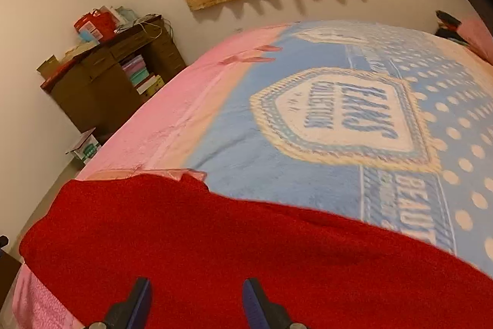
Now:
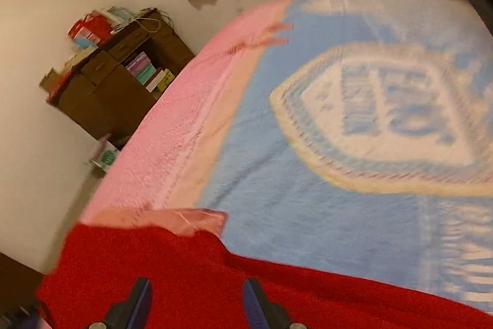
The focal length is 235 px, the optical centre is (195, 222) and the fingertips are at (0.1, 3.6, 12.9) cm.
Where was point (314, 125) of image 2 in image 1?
[282, 120]
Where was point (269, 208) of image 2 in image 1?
[240, 169]
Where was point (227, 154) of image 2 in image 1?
[211, 134]
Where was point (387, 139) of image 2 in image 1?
[339, 131]
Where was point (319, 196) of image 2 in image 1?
[278, 163]
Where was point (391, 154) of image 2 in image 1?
[340, 140]
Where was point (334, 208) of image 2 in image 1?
[289, 170]
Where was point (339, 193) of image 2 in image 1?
[293, 162]
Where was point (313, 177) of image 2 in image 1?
[276, 151]
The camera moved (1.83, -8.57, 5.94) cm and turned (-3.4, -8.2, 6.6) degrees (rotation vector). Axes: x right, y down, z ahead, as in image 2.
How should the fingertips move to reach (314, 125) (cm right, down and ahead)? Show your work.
In image 1: (282, 120)
Lens distortion: too large to triangulate
Depth ≈ 25.3 cm
Right of the camera ≈ 15.3 cm
Down from the camera ≈ -12.3 cm
From the fingertips = (right, down, depth) − fingertips = (15.3, -12.3, 25.3) − (0.1, 3.6, 12.9) = (15.2, -15.9, 12.4) cm
Between the fingers? no
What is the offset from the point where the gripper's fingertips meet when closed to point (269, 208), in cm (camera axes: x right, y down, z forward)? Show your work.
In image 1: (240, 169)
Lens distortion: small
Without the rotation = (240, 169) rotated by (3.4, 8.2, -6.6) degrees = (269, 145)
Disparity in y = 145 − 208 = -63 px
Pixels from centre = 145 − 222 = -77 px
Depth = (focal length × move down − pixels from centre × move ahead) / disparity = (235 × (-8.57) − (-77) × 5.94) / (-63) = (-2013.95 − (-457.38)) / (-63) = -1556.57 / (-63) = 24.7 cm
Right of the camera ≈ 8.1 cm
Down from the camera ≈ -1.5 cm
From the fingertips = (right, down, depth) − fingertips = (8.1, -1.5, 24.7) − (0.1, 3.6, 12.9) = (8.0, -5.1, 11.8) cm
Between the fingers? no
